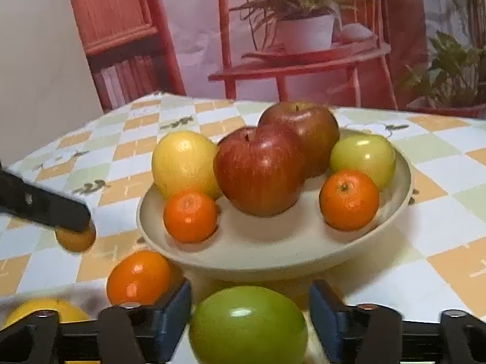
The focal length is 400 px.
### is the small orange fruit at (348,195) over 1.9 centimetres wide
Yes

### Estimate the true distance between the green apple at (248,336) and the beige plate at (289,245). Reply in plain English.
Straight line: 12 centimetres.

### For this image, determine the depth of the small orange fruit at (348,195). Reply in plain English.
Around 23 centimetres.

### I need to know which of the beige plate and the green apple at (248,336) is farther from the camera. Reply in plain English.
The beige plate is farther.

